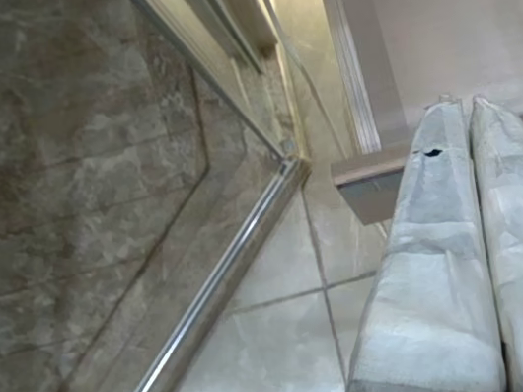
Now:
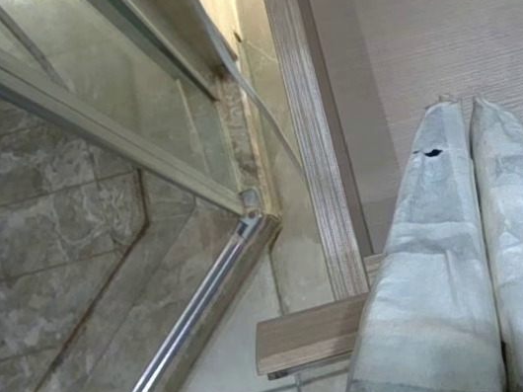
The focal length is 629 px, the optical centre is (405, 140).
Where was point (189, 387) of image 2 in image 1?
[242, 288]
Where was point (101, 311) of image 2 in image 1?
[175, 232]
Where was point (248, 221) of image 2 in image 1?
[287, 163]
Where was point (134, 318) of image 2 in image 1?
[200, 237]
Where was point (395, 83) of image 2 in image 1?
[401, 52]
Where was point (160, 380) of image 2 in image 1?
[221, 282]
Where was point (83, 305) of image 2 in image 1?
[161, 228]
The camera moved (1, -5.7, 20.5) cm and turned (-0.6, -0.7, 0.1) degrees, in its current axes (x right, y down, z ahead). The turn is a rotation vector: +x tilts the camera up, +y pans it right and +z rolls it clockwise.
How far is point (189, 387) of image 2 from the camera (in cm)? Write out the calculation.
Match in image 1: (242, 288)
Lens distortion: small
Corrected for the turn = (242, 288) rotated by (0.6, 0.7, -0.1) degrees = (251, 281)
Disparity in y = 281 − 387 = -106 px
Pixels from centre = 281 − 140 = 141 px
Depth = (focal length × move down − pixels from centre × move ahead) / disparity = (629 × (-5.7) − 141 × 20.5) / (-106) = (-3585.3 − 2890.5) / (-106) = -6475.8 / (-106) = 61.1 cm
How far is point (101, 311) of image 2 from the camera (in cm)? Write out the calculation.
Match in image 1: (175, 232)
Lens distortion: small
Corrected for the turn = (175, 232) rotated by (0.6, 0.7, -0.1) degrees = (184, 225)
Disparity in y = 225 − 311 = -86 px
Pixels from centre = 225 − 140 = 85 px
Depth = (focal length × move down − pixels from centre × move ahead) / disparity = (629 × (-5.7) − 85 × 20.5) / (-86) = (-3585.3 − 1742.5) / (-86) = -5327.8 / (-86) = 62.0 cm
